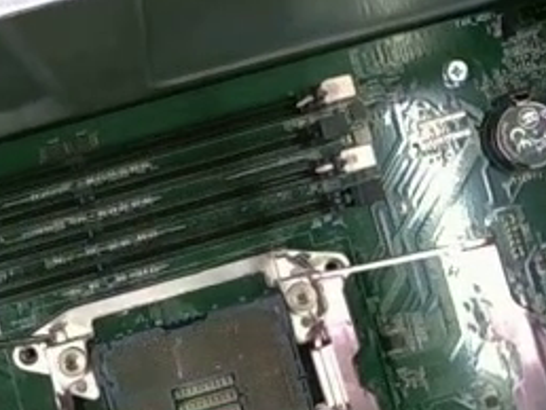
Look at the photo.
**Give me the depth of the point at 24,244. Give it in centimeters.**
24 cm.

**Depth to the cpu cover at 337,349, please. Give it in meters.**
0.24 m.

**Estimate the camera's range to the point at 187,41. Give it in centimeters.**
20 cm.

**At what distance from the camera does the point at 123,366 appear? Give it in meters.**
0.24 m.

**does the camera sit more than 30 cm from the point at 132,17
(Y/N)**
N.

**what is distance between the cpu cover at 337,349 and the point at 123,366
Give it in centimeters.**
6 cm.

